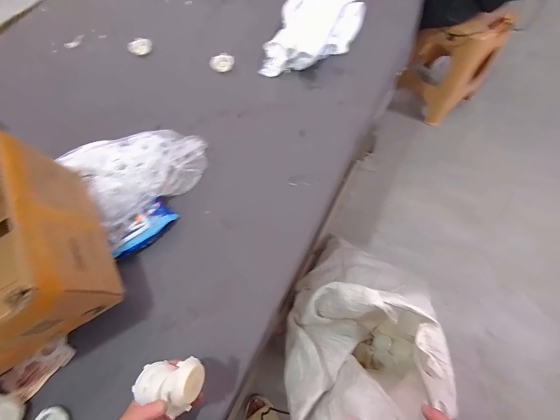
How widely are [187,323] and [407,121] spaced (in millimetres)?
1352

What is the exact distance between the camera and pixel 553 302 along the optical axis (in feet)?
3.887

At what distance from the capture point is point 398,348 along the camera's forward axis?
3.327 ft

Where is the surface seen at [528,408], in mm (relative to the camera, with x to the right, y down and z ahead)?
(937, 748, 1154)

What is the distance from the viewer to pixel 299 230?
2.094ft

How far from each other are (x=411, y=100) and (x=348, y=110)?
4.084ft

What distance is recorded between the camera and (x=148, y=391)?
402 mm

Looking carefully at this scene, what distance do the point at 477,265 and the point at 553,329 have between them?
13.24 inches

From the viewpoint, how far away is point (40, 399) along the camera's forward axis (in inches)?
20.83

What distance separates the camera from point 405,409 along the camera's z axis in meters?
0.629

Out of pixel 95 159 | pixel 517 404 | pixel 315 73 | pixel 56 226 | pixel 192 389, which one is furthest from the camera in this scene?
pixel 517 404

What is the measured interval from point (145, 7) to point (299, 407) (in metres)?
1.179

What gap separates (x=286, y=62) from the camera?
2.749ft

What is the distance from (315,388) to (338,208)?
857 millimetres

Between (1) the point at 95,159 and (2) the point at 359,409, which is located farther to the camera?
(1) the point at 95,159

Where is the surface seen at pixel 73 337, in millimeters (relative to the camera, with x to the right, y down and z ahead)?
(-394, 243, 566)

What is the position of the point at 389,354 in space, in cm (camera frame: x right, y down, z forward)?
(36.7, 48.7, 101.8)

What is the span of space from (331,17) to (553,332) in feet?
4.658

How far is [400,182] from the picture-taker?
4.787 ft

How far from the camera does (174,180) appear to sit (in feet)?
2.253

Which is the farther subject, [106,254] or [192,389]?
[106,254]

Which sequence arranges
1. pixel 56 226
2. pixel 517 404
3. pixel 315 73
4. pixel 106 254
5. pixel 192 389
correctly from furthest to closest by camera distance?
pixel 517 404, pixel 315 73, pixel 106 254, pixel 56 226, pixel 192 389

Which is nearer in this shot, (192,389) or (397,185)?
(192,389)
